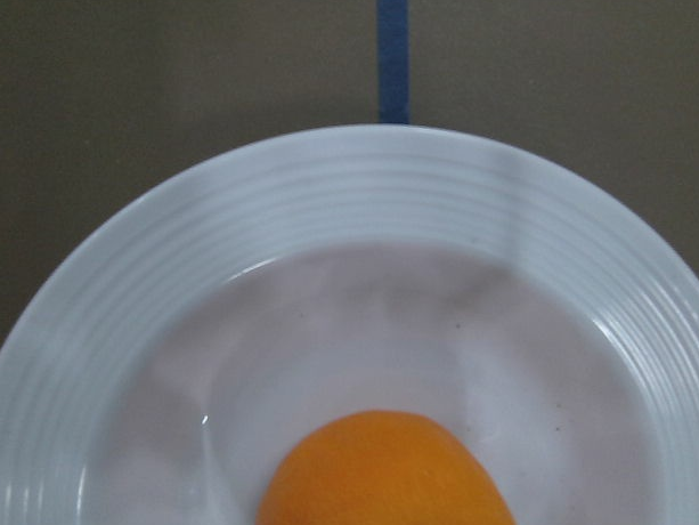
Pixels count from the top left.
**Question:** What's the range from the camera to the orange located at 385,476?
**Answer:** 13.2 centimeters

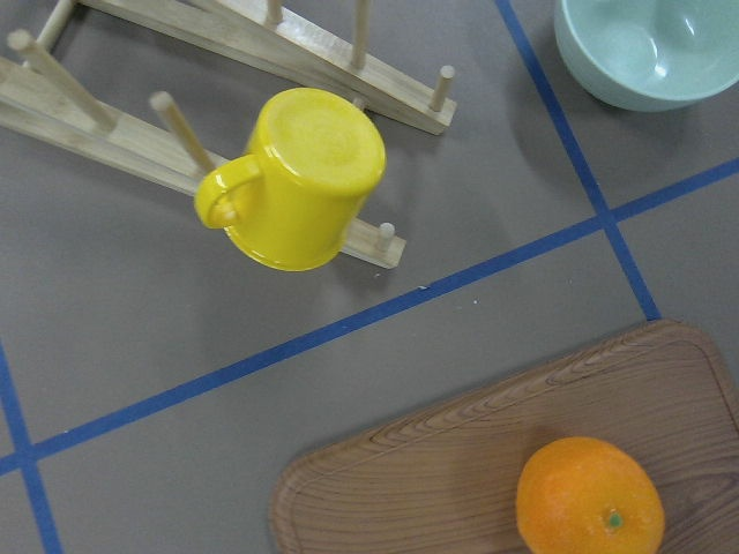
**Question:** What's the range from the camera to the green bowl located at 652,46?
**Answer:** 38.2 centimeters

